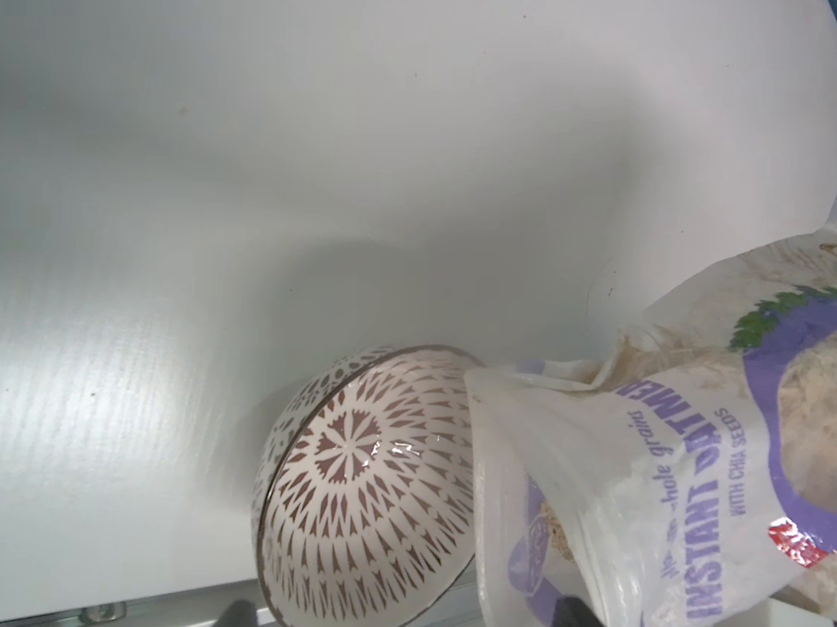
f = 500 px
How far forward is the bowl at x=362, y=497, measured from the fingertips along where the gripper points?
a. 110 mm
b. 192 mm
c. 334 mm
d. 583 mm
a
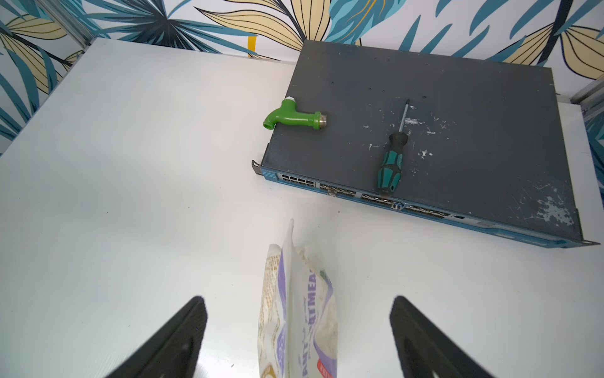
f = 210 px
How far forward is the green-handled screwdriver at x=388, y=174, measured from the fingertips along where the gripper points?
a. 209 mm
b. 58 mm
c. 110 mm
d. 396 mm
a
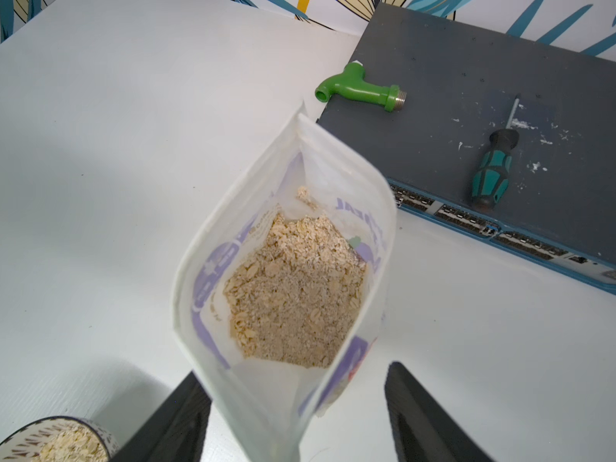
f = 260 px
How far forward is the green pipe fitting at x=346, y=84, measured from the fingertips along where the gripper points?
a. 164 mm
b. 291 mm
b
